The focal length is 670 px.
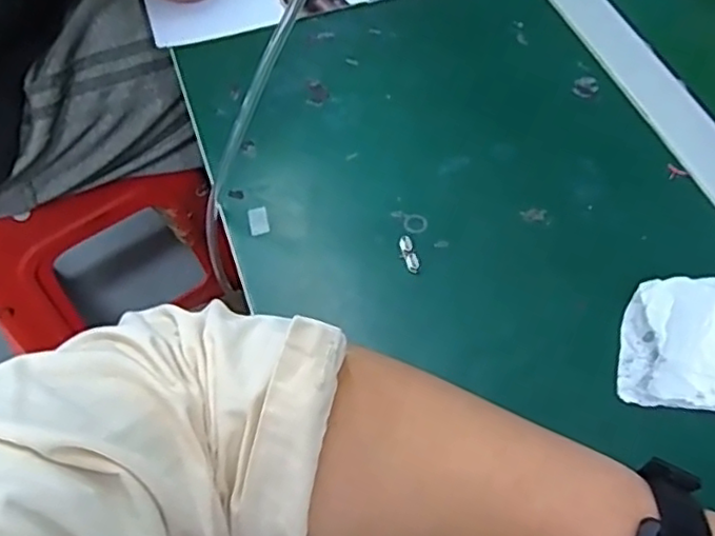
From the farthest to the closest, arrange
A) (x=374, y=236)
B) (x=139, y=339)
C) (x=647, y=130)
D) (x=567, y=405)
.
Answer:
(x=647, y=130), (x=374, y=236), (x=567, y=405), (x=139, y=339)

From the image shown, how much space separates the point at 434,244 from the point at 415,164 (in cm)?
6.8

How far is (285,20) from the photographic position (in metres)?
0.54

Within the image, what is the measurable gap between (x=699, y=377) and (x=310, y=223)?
0.24m

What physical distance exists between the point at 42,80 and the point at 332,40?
30.2cm

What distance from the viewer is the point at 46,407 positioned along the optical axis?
0.764ft

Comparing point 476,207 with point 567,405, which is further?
point 476,207

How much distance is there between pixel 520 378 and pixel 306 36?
316 millimetres

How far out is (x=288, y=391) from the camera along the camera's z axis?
0.25 metres

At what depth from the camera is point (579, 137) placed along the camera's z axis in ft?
1.48

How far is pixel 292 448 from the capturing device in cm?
25.3

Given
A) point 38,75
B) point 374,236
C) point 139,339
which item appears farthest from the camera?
point 38,75

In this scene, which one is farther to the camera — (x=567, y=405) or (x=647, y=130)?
(x=647, y=130)

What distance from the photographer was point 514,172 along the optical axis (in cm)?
43.8

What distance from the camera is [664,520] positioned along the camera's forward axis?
0.801ft

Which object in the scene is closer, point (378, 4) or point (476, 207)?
point (476, 207)

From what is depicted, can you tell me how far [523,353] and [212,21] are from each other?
36.5 centimetres

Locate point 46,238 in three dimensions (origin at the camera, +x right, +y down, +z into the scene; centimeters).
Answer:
(-38.1, -3.5, 83.9)

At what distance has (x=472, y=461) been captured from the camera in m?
0.27

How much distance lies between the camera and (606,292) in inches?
15.16

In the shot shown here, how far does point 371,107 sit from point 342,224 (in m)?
0.11

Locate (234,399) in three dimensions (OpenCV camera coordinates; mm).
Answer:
(-50, 53, 269)

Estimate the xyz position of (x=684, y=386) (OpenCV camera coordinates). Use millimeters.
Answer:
(173, 63, 341)
